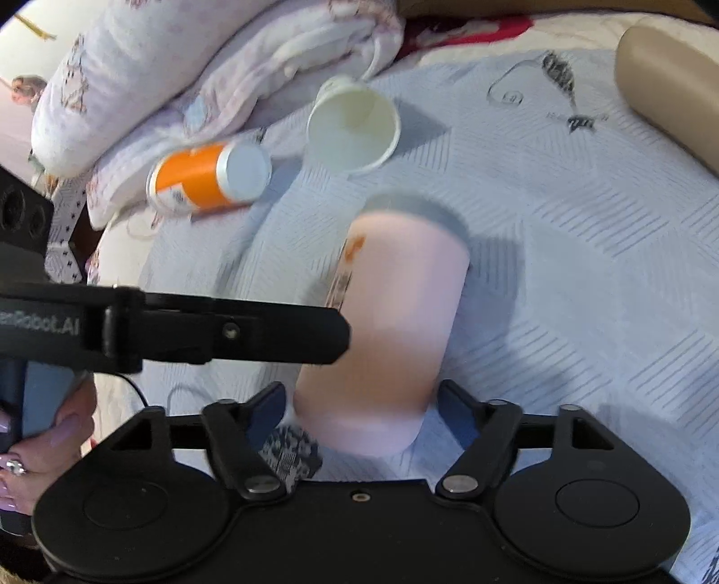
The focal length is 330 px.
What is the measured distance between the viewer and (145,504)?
4.4cm

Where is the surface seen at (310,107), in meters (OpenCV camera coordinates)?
(-0.058, -0.233, 0.328)

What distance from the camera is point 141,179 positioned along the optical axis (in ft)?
1.383

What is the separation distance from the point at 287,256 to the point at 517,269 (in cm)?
16.7

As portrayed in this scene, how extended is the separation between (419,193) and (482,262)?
70mm

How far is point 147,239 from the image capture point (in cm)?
44.4

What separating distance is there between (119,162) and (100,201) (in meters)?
0.111

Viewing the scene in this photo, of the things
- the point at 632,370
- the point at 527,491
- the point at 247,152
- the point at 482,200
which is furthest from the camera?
the point at 247,152

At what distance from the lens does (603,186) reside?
0.515 feet

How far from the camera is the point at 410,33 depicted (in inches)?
13.63

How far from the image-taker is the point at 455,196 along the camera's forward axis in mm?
204

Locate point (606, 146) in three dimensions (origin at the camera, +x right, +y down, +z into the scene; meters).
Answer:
(0.167, -0.113, 0.162)

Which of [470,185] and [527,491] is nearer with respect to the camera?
[527,491]

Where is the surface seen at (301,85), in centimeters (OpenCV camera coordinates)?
(-7.0, -26.6, 32.4)

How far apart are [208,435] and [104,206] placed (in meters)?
0.629

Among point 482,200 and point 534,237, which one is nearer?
point 534,237

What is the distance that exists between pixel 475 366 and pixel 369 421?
74mm

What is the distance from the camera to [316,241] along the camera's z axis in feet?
0.804

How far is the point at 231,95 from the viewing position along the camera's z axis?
321 millimetres

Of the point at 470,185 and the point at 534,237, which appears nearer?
the point at 534,237

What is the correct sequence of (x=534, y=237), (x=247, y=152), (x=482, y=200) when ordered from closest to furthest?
(x=534, y=237), (x=482, y=200), (x=247, y=152)

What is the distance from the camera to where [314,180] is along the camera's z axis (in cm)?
27.4

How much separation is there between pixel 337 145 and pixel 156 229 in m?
0.375
